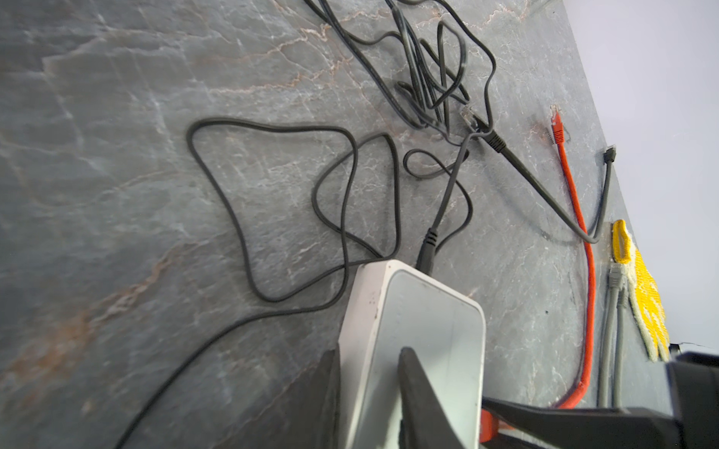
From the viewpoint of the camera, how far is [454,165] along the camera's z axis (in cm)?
16.6

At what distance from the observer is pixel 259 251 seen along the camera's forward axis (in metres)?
0.099

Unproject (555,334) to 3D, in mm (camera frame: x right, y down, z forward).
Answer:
(166, 87, 217)

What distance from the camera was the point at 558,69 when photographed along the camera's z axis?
0.372 metres

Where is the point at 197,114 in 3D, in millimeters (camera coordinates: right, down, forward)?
(-59, -38, 95)

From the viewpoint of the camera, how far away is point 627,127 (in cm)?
46.9

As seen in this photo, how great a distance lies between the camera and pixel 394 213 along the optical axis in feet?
0.460

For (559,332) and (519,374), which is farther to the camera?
(559,332)

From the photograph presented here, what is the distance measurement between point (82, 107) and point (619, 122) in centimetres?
71.2

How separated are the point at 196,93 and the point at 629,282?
52.7cm

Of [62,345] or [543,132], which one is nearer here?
[62,345]

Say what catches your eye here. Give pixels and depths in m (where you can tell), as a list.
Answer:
- black power lead [428, 248]
- switch [430, 331]: 0.105 m

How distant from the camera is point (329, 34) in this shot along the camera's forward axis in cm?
13.7

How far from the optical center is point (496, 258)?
18.8cm

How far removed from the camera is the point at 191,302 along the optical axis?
0.279 feet

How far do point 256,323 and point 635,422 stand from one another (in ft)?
0.469

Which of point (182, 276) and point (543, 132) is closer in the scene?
point (182, 276)
